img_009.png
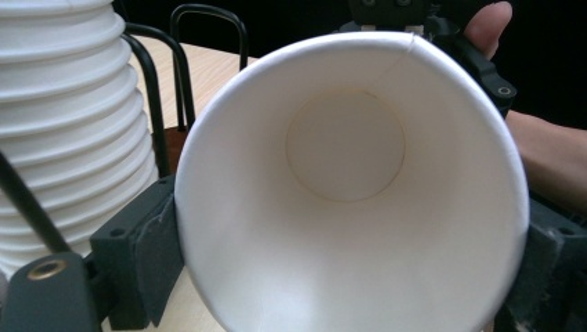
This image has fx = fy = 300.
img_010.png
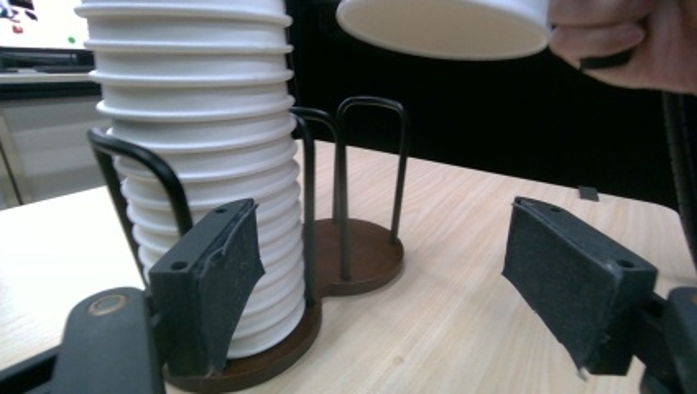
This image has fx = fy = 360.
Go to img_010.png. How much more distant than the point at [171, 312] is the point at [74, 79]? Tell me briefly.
101.8 cm more distance.
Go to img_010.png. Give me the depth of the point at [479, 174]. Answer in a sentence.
The point at [479, 174] sits about 51.9 cm away.
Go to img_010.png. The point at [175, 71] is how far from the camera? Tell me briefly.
Looks like 12.9 cm.
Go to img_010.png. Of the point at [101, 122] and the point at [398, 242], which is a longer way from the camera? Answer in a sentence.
That's the point at [101, 122].
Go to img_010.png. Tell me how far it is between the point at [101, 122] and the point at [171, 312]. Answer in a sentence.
That's roughly 150.2 cm.
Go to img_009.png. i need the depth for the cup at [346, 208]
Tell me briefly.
11.8 cm, roughly.
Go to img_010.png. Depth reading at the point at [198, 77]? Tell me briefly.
13.0 cm.
